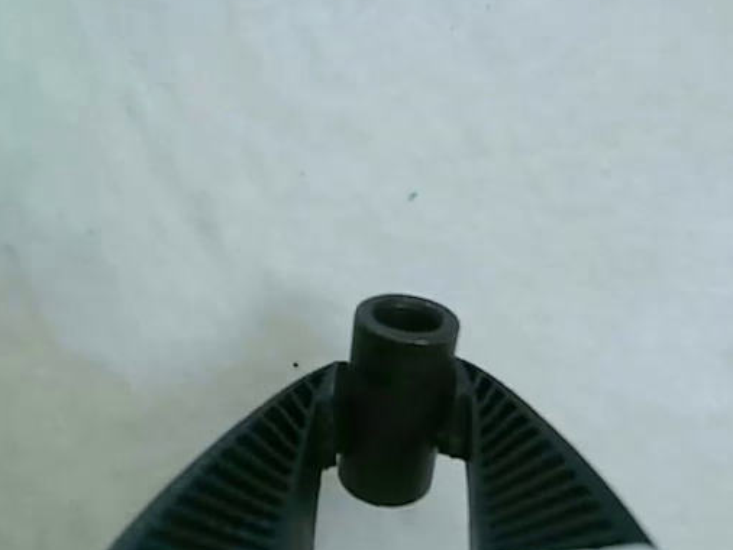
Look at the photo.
Operator: depth of the spot at pixel (154,304)
Report lengths in cm. A rough figure will do. Digits only.
Robot: 16
Operator: What's the depth of the black sleeve near (399,358) in this frame in cm? A rough figure will do. Digits only.
Robot: 11
Operator: i need the depth for the spot at pixel (316,322)
Report lengths in cm. A rough figure will do. Digits only.
Robot: 16
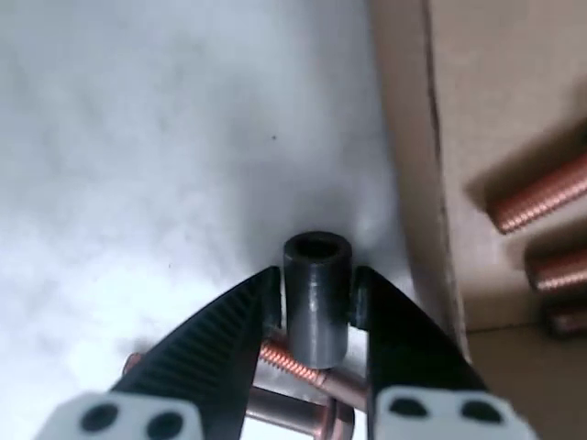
Operator: depth of the black sleeve near (317,294)
Report lengths in cm. A rough figure will do. Digits only.
Robot: 11
Operator: What's the depth of the copper bolt near (286,360) in this frame in cm? A rough figure will do. Digits only.
Robot: 13
Operator: i need the depth for the spot at pixel (74,350)
Report lengths in cm. A rough figure will do. Digits only.
Robot: 14
